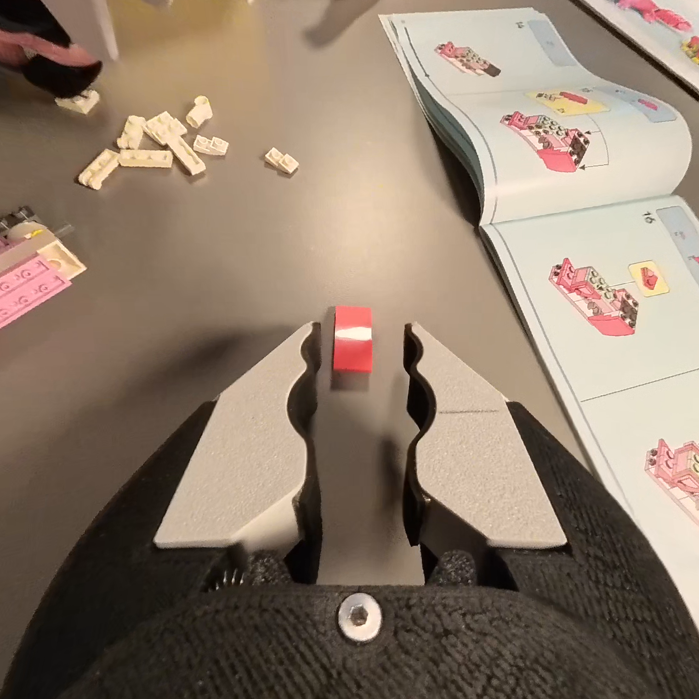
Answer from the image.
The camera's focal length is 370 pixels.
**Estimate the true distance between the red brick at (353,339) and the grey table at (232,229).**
9 cm or so.

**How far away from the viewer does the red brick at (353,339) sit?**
Roughly 16 cm.

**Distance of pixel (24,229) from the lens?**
Approximately 15 cm.

